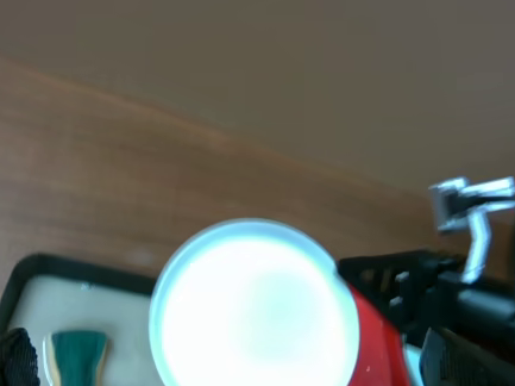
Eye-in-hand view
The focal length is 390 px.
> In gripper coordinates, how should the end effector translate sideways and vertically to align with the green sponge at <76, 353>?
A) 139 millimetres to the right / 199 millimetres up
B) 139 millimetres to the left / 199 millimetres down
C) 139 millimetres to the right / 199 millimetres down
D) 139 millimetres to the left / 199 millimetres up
B
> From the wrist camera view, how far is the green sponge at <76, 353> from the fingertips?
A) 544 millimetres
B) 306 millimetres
B
